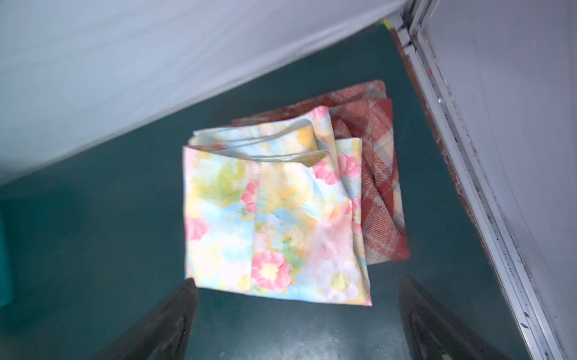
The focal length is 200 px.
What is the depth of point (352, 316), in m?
0.279
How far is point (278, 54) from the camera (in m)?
0.334
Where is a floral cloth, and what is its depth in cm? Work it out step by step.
Position in the image: (273, 178)
Edges: (184, 215), (359, 205)
Apparent size = √((359 - 184)² + (215 - 205)²) = 175 px
Physical size ≈ 21.5 cm
Distance from the camera = focal length · physical size / apparent size = 200 · 21.5 / 175 = 24.6 cm
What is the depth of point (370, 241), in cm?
25.6
